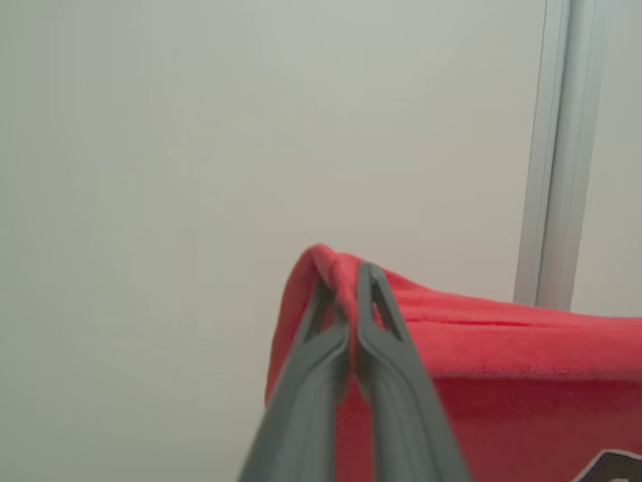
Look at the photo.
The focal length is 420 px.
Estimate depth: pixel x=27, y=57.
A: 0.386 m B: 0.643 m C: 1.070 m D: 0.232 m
A

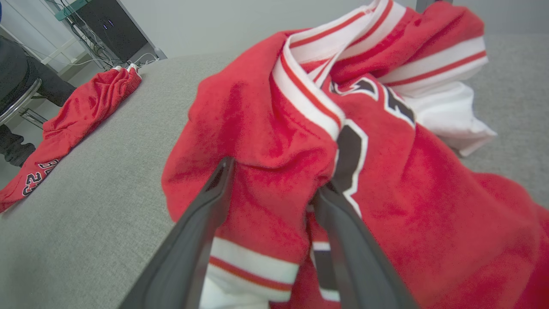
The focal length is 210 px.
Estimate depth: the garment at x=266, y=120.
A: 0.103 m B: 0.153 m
A

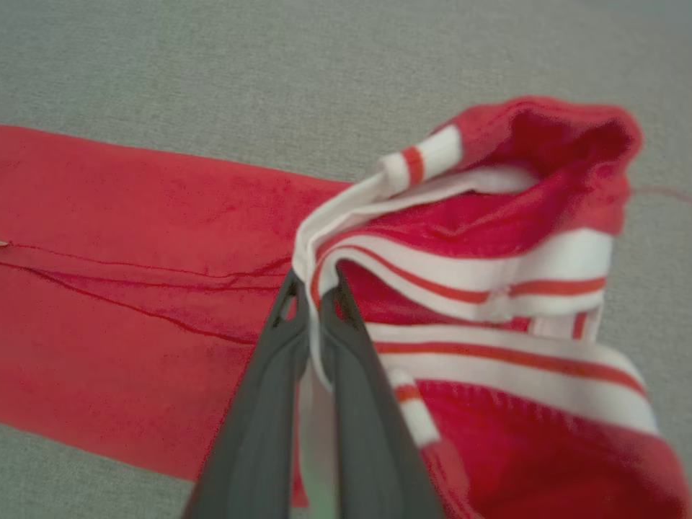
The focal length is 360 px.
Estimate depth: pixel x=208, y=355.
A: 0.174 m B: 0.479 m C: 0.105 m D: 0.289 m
A

